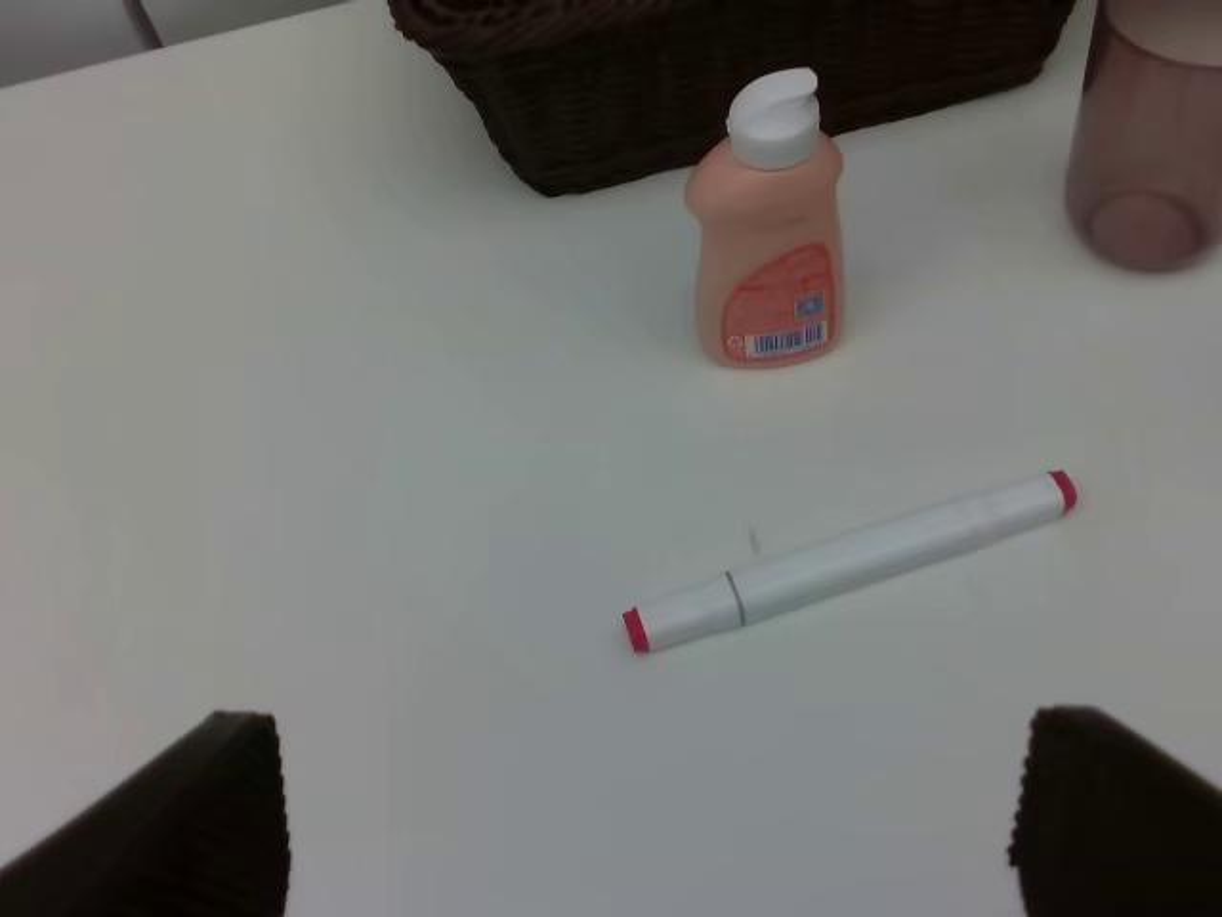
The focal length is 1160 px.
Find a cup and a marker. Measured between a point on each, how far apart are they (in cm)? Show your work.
Cup: at (1146, 146), depth ≈ 40.4 cm
Marker: at (852, 558), depth ≈ 38.3 cm
Offset across the image ≈ 17.5 cm
Depth offset = 40.4 - 38.3 = 2.1 cm
Straight-line distance = sqrt(offset across the image^2 + depth offset^2) = sqrt(17.5^2 + 2.1^2) = 17.6 cm
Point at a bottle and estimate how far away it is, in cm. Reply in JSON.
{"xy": [770, 260], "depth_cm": 40.1}
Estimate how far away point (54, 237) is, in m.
0.527
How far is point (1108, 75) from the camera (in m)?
0.398
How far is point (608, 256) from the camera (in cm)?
48.8
